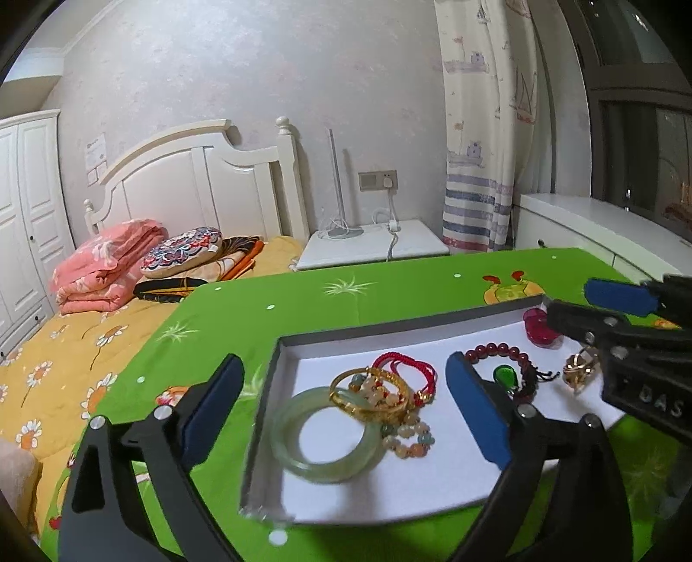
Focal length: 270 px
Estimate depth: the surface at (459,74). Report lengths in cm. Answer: 66.2 cm
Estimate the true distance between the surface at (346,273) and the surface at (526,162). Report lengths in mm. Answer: 641 mm
